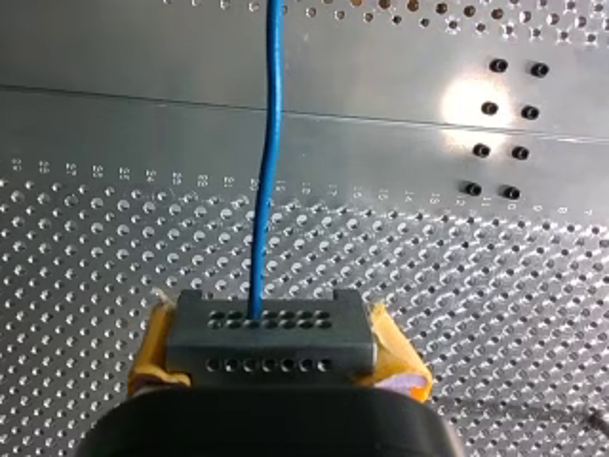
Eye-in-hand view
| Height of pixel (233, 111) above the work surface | 0.000 m |
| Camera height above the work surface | 0.433 m |
